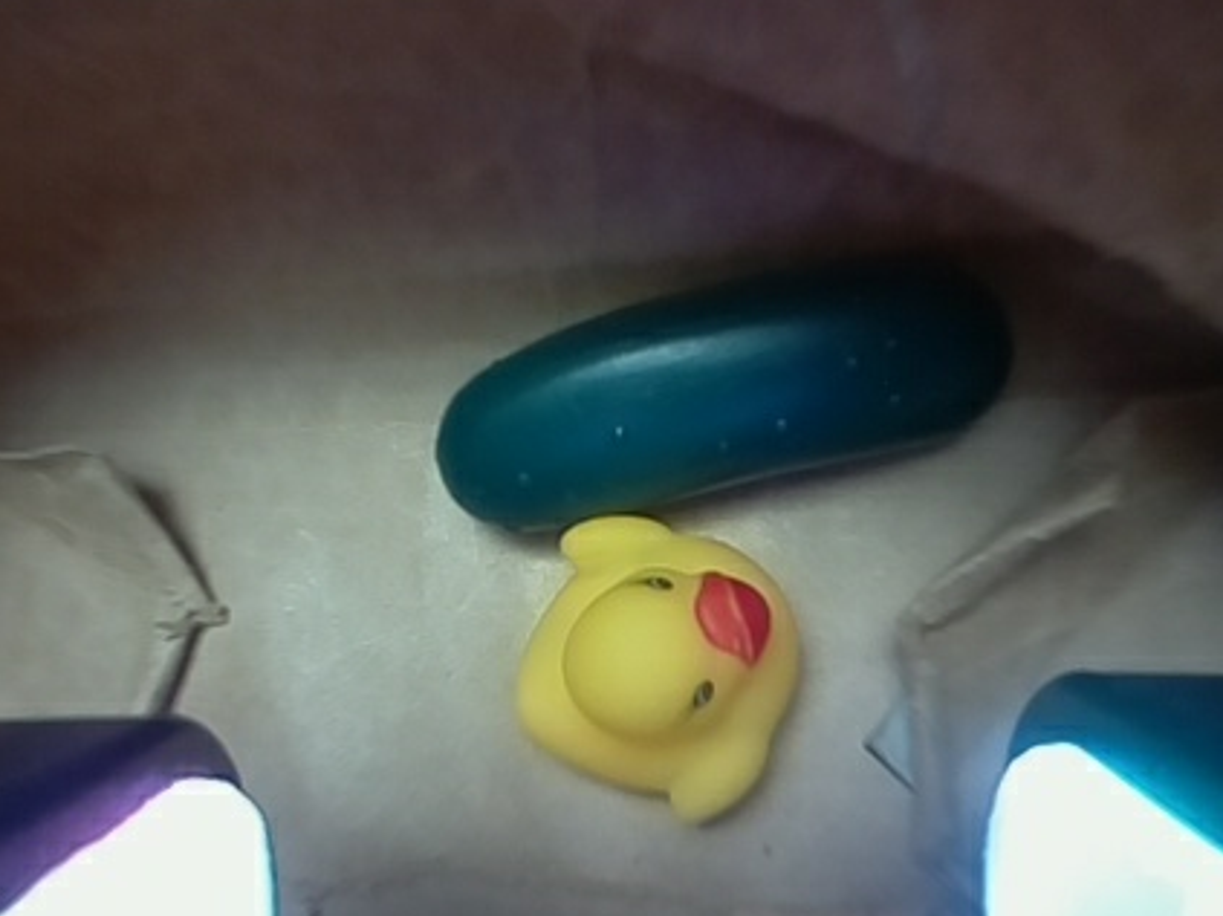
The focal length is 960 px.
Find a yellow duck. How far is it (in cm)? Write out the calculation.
Location: (660, 668)
Edges: (538, 627), (785, 709)
Apparent size = sqrt((785 - 538)**2 + (709 - 627)**2) = 260 px
Real size ~ 3.2 cm
Distance = focal length * real size / apparent size = 960 * 3.2 / 260 = 11.8 cm
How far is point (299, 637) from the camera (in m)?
0.14
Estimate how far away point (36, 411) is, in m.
0.15
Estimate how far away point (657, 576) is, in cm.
11.5
